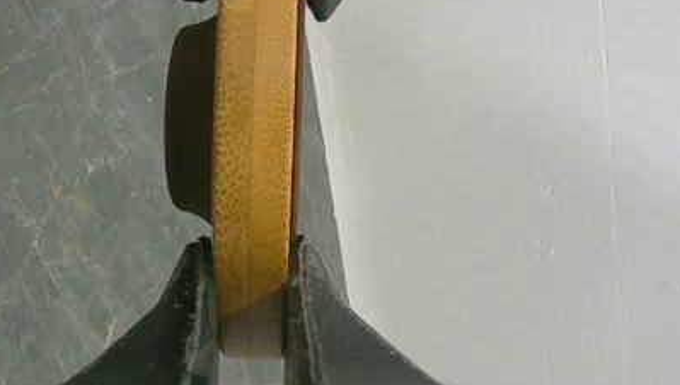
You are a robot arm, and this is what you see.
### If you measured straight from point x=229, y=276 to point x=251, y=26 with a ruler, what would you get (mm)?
~40 mm

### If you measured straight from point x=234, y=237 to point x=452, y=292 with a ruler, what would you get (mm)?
~598 mm

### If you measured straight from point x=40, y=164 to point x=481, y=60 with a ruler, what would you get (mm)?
~377 mm

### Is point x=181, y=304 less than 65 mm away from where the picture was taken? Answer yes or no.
no

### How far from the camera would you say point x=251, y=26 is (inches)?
~4.5 in

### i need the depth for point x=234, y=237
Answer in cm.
~11.4 cm

